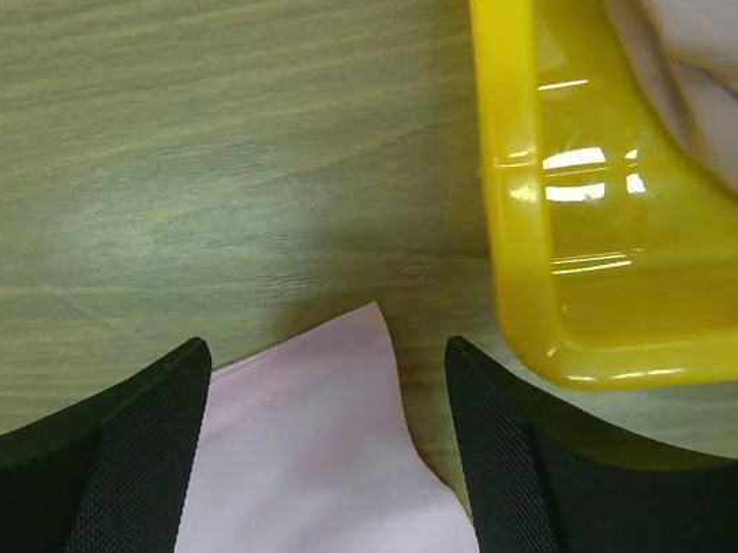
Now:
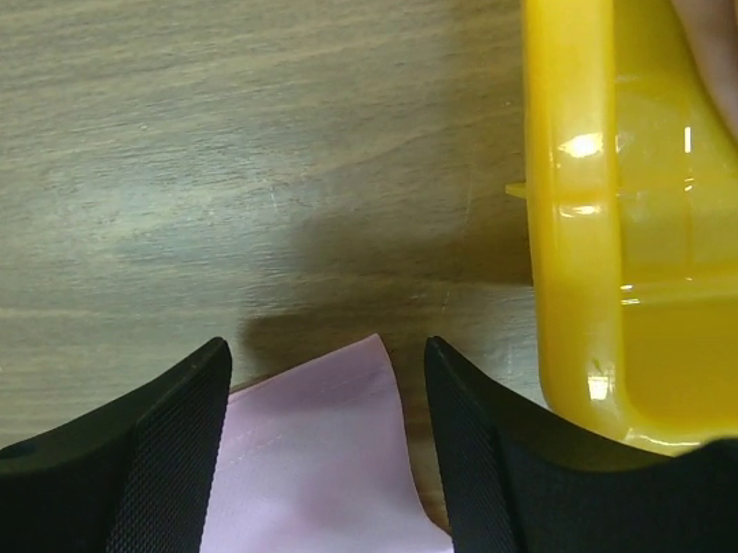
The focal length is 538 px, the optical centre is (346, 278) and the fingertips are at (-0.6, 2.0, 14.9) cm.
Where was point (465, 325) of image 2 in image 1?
[452, 293]
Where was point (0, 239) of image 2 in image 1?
[54, 226]
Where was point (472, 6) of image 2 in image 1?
[449, 25]
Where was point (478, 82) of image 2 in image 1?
[456, 87]
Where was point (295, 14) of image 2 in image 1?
[304, 33]
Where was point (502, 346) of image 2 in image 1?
[485, 310]
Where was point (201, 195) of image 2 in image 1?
[225, 186]
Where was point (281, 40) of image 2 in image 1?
[293, 55]
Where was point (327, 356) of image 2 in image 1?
[329, 323]
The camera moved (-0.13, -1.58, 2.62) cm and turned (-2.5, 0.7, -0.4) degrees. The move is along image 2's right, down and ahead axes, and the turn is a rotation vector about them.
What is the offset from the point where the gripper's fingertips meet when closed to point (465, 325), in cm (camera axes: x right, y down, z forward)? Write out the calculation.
In image 1: (452, 293)
Lens distortion: small
Without the rotation = (452, 293) rotated by (2.5, -0.7, 0.4) degrees = (445, 270)
Parallax in y = 270 - 325 = -55 px
Pixels from centre = 270 - 278 = -8 px
Depth = (focal length · move down - pixels from centre · move ahead) / parallax = (538 · (-1.58) - (-8) · 2.62) / (-55) = (-850.04 - (-20.96)) / (-55) = -829.08 / (-55) = 15.1 cm
Right of the camera = (x - centre x) · depth / focal length = (465 - 346) · 15.1 / 538 = 3.3 cm
Down from the camera = (y - centre y) · depth / focal length = (325 - 278) · 15.1 / 538 = 1.3 cm
From the fingertips = (right, down, depth) - fingertips = (3.3, 1.3, 15.1) - (-0.6, 2.0, 14.9) = (3.9, -0.7, 0.2) cm
Between the fingers? maybe
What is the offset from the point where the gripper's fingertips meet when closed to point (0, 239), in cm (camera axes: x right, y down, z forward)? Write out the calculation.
In image 1: (54, 226)
Lens distortion: small
Without the rotation = (54, 226) rotated by (2.5, -0.7, 0.4) degrees = (44, 200)
Parallax in x = 44 - 0 = 44 px
Pixels from centre = 44 - 346 = -302 px
Depth = (focal length · move right - pixels from centre · move ahead) / parallax = (538 · (-0.13) - (-302) · 2.62) / 44 = (-69.94 - (-791.24)) / 44 = 721.3 / 44 = 16.4 cm
Right of the camera ≈ -10.7 cm
Down from the camera ≈ -1.2 cm
From the fingertips = (right, down, depth) - fingertips = (-10.7, -1.2, 16.4) - (-0.6, 2.0, 14.9) = (-10.1, -3.2, 1.5) cm
Between the fingers? no
